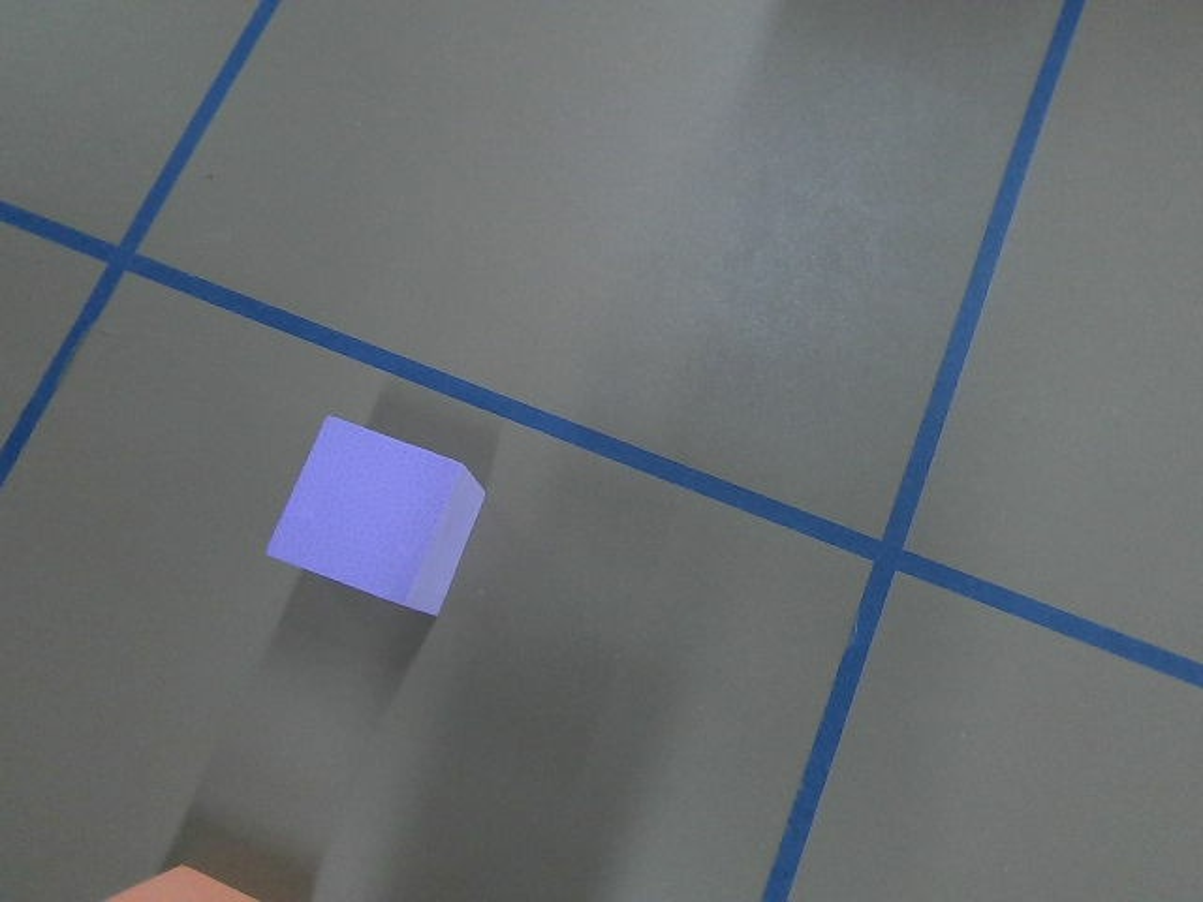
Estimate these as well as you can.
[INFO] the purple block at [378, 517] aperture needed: 8 centimeters
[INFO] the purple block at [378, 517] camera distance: 35 centimeters
